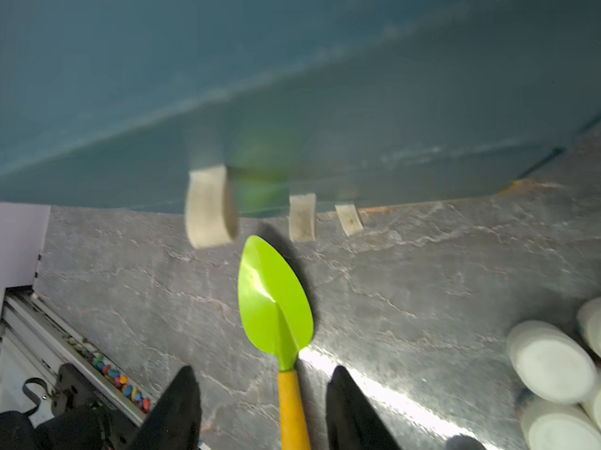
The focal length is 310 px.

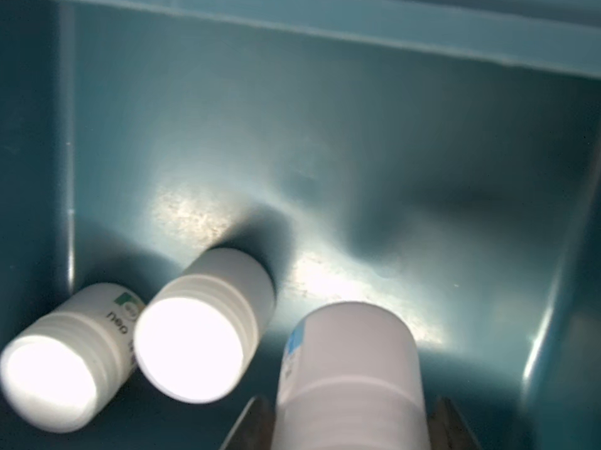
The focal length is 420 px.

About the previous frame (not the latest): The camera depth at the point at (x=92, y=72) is 5.4 centimeters.
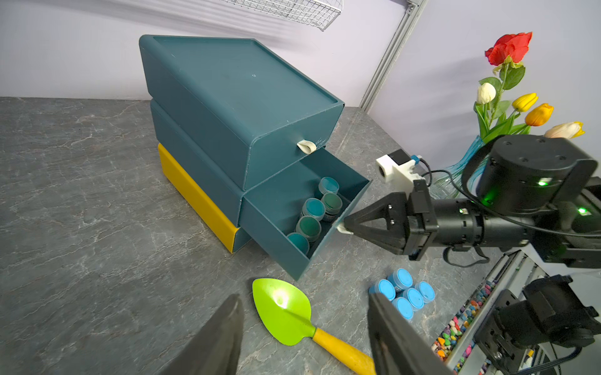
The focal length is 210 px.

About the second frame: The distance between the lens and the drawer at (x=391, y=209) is 14.0 centimeters.
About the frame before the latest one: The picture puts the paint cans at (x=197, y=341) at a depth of 13.3 centimeters.
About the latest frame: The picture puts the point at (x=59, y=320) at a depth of 23.9 centimeters.
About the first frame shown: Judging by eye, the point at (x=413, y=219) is 24.9 centimeters from the camera.
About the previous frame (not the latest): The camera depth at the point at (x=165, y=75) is 14.1 centimeters.
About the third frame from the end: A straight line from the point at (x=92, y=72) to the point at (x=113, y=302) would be 39.7 centimeters long.
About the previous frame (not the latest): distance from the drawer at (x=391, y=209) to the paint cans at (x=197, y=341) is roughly 7.2 centimeters
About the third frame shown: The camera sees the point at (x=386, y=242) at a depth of 26.2 centimeters.
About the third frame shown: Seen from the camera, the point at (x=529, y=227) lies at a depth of 22.0 centimeters.
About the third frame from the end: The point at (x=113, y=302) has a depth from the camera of 37.7 centimeters.
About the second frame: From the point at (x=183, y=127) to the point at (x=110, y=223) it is 4.4 centimeters.
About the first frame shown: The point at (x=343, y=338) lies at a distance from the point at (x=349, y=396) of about 18.7 centimeters.
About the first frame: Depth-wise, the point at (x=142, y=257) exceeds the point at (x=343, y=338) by 9.3 centimeters.
